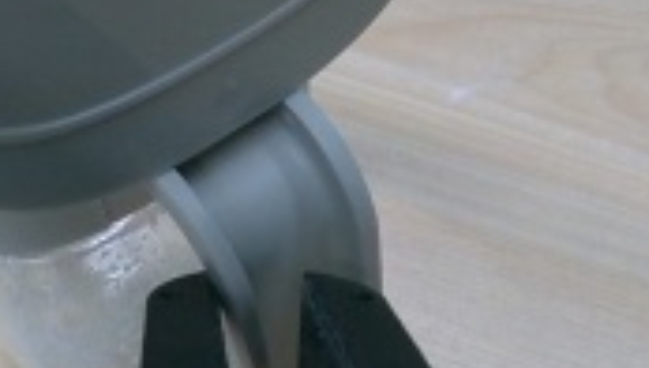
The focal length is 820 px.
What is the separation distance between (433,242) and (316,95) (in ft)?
0.196

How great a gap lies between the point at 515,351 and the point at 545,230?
35 millimetres

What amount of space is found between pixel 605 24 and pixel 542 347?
110 mm

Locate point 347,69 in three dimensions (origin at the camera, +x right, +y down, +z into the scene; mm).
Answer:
(5, -32, 246)

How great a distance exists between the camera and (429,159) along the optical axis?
0.727 feet

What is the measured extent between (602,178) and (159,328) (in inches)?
6.07

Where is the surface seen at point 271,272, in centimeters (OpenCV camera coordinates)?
(-0.7, 1.2, 11.2)

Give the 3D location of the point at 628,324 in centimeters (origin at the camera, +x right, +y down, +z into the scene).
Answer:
(6.5, 3.1, 18.7)

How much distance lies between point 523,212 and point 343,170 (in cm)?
10.6

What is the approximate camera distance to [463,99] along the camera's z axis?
0.236 metres

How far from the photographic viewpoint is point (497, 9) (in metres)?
0.260

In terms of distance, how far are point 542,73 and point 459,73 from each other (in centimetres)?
2.2

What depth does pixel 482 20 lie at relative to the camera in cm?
25.7

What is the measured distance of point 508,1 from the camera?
0.261 meters

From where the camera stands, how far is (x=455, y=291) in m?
0.194

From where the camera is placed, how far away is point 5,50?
0.245ft

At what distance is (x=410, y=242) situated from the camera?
20.4cm

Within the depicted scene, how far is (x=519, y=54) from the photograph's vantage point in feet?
0.808
